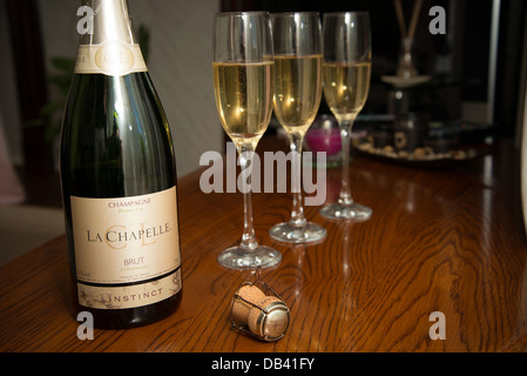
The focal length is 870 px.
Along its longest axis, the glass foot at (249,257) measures 5.5cm.
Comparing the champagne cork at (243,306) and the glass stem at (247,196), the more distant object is the glass stem.
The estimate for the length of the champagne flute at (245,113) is 21.5cm.
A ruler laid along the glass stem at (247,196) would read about 9.1cm.
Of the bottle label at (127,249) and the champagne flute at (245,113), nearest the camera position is the bottle label.
